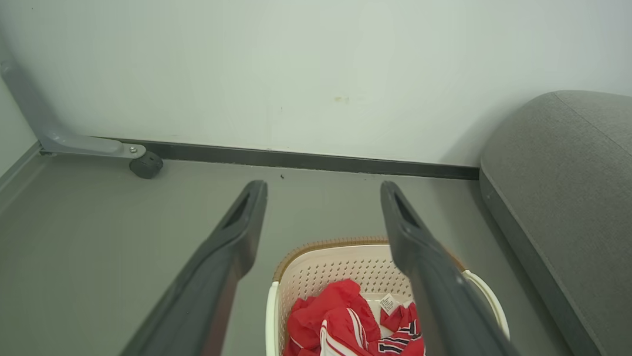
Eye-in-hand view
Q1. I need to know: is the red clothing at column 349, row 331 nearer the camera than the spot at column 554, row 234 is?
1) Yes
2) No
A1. 1)

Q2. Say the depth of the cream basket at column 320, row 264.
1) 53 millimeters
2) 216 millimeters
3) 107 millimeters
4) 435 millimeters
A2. 4)

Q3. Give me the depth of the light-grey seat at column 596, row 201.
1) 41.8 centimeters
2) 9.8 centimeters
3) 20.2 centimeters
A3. 1)

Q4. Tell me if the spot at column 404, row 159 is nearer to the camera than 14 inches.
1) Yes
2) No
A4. 2)

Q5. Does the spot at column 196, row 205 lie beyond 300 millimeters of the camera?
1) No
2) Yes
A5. 2)

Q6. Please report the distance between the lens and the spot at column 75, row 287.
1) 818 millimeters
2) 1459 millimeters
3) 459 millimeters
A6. 3)

